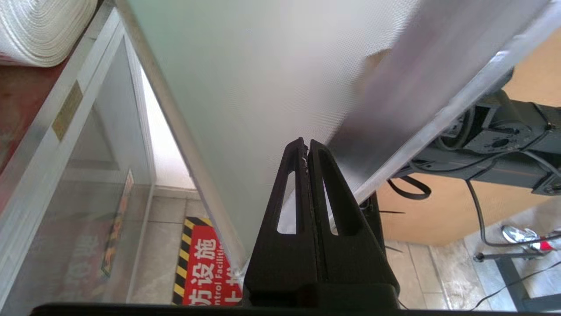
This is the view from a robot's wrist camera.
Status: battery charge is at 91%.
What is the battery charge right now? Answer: The battery charge is at 91%.
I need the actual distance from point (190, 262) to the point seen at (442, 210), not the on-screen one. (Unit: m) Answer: 1.24 metres
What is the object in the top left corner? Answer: A coiled roll of white woven material, like a fire hose.
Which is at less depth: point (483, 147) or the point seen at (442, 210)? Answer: point (483, 147)
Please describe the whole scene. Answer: A black gripper points up into the view in front of a pale panel with a metal frame that looks like an open door. On the left is a framed enclosure with a coiled white roll in it, and a red sign with white writing lies on the floor. On the right there is black equipment with cables in front of a tan surface.
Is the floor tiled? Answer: Yes, it is.
